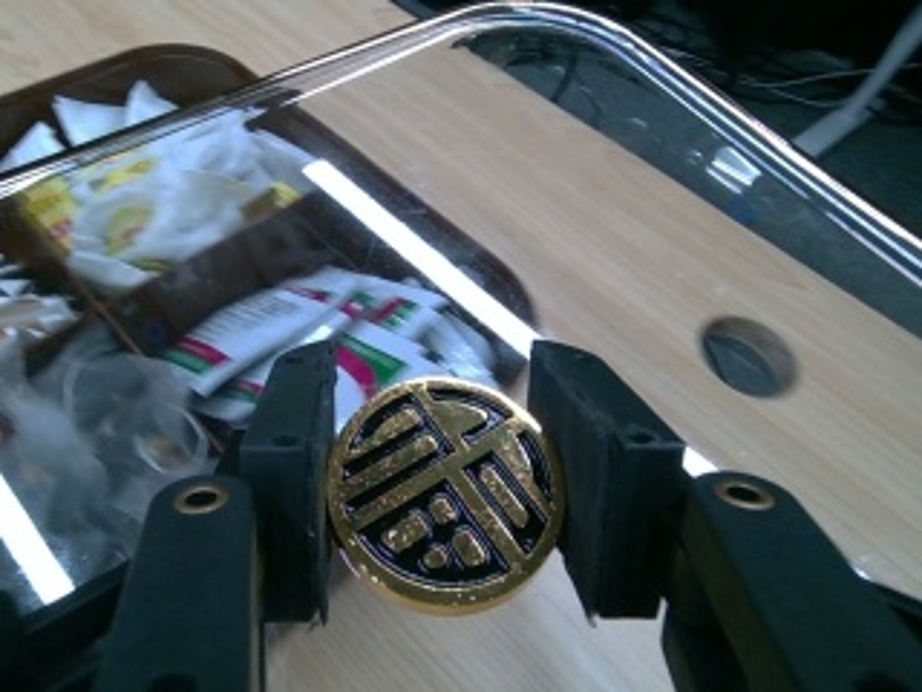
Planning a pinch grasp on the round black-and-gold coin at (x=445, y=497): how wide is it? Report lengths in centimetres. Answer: 3.1
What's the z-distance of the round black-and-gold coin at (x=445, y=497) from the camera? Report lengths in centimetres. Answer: 8.3
